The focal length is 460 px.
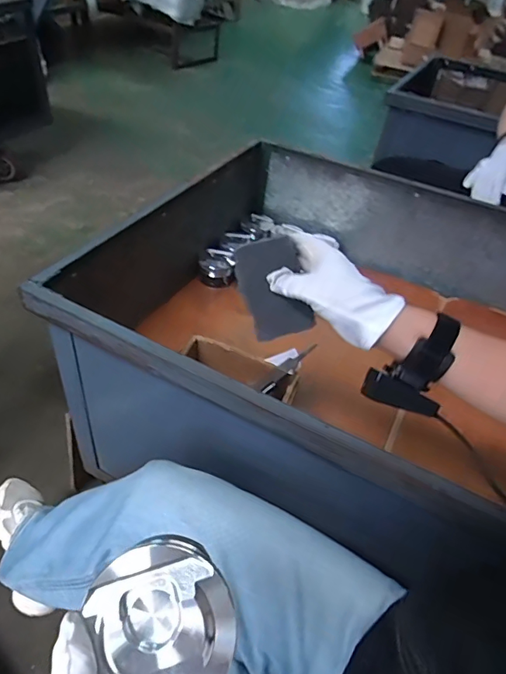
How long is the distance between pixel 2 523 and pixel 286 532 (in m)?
0.61

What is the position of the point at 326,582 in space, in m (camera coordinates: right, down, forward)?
(0.072, 0.248, 0.457)

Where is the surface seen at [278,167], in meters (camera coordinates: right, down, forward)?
(0.056, -0.397, 1.093)

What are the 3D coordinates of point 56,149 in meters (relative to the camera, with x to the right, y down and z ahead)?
(-0.918, -0.868, 2.088)

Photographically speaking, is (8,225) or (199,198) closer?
(199,198)

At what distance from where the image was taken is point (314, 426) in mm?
507

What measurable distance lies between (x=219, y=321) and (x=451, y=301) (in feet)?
1.79

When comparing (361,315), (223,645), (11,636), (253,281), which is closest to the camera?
(223,645)

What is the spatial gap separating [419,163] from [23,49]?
1.67m

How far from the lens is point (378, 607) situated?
44.4 cm

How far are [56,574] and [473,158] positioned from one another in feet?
5.28

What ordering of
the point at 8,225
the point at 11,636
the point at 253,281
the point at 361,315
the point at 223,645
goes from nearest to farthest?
the point at 223,645 < the point at 361,315 < the point at 253,281 < the point at 11,636 < the point at 8,225

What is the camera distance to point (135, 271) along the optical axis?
811 mm

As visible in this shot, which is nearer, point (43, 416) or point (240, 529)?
point (240, 529)

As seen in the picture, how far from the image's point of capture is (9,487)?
2.775ft

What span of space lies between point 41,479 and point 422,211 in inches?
46.12

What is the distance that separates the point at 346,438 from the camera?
0.50 m

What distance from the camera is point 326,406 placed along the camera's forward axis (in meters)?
0.81

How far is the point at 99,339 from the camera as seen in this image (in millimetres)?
589

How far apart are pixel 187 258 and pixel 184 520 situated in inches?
24.38

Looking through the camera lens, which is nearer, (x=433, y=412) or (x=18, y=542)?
(x=433, y=412)

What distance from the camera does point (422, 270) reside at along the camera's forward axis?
1.11 m

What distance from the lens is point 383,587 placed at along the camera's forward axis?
46.2 cm
